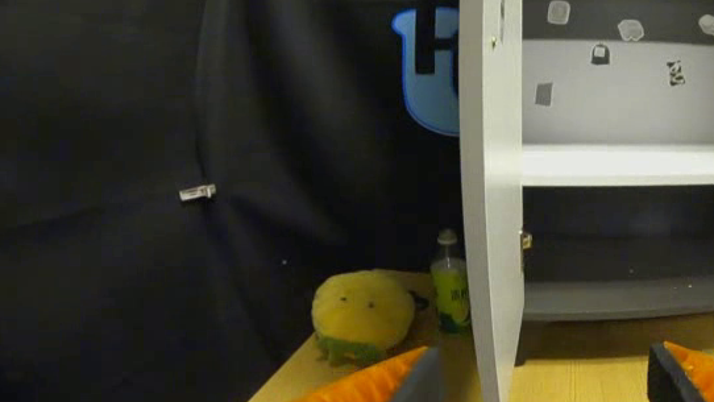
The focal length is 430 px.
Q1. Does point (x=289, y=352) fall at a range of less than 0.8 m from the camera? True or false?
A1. false

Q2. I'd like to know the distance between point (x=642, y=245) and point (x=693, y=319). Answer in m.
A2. 0.179 m

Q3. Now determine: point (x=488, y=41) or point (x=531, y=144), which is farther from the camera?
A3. point (x=531, y=144)

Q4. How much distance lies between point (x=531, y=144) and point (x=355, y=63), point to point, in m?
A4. 0.440 m

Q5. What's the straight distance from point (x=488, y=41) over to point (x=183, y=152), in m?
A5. 0.870 m

